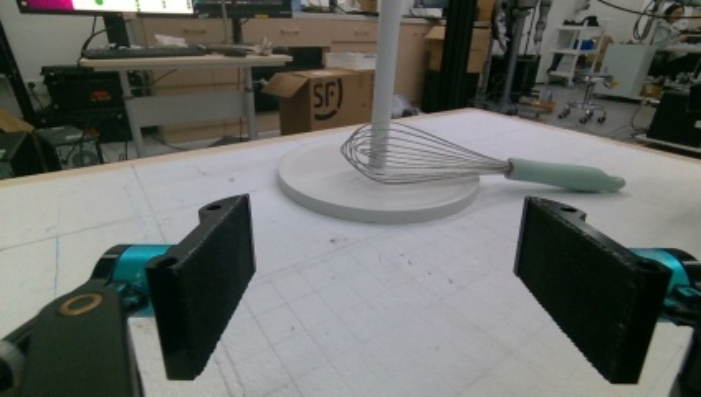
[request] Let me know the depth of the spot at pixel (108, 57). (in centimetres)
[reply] around 135.6 centimetres
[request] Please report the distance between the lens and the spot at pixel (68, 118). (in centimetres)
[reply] around 197.8 centimetres
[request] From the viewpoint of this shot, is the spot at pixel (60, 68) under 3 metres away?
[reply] yes
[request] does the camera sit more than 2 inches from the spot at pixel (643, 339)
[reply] yes
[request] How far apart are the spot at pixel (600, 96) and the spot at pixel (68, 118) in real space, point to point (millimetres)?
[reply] around 5030 millimetres
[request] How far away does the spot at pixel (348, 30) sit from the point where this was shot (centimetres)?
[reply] around 278.4 centimetres
